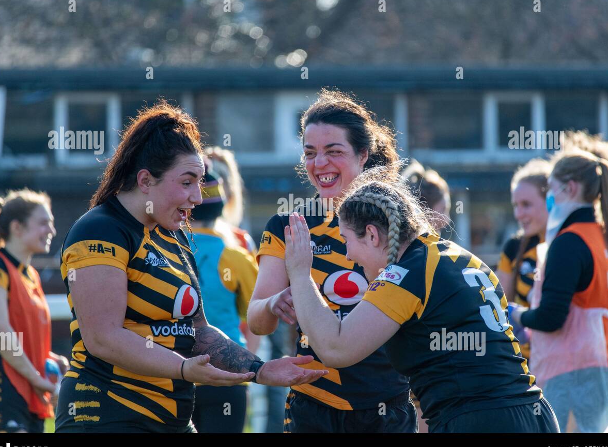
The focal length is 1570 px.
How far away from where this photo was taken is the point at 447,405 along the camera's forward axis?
598 cm

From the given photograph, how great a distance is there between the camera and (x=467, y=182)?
33.3 meters

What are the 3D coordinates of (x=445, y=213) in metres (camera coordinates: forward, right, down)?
(10.43, 0.94, -0.07)

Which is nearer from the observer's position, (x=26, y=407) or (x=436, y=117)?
(x=26, y=407)

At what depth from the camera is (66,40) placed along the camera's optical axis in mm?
43127

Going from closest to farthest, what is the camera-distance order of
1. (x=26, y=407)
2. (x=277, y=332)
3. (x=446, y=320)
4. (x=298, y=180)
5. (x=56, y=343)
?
1. (x=446, y=320)
2. (x=26, y=407)
3. (x=277, y=332)
4. (x=56, y=343)
5. (x=298, y=180)

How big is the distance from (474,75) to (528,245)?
76.2ft

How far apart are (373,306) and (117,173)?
1.31 meters

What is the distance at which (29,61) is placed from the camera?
4397 centimetres

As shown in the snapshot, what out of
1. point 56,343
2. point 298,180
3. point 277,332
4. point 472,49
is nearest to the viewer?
point 277,332

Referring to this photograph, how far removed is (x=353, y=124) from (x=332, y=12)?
1503 inches

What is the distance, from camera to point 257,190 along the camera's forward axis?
32849mm

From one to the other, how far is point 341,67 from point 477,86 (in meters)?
3.44

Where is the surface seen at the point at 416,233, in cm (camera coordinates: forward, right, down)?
(622, 45, 4)

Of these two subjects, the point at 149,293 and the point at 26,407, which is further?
the point at 26,407

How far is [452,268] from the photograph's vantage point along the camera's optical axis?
599 cm

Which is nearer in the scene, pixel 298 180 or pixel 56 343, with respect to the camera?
pixel 56 343

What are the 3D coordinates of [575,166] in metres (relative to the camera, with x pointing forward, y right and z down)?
(9.44, 1.63, -0.34)

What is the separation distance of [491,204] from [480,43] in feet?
35.4

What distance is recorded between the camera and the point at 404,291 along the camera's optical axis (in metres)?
5.82

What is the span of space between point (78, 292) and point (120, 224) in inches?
14.6

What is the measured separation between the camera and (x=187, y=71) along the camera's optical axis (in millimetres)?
32895

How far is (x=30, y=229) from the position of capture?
34.1 ft
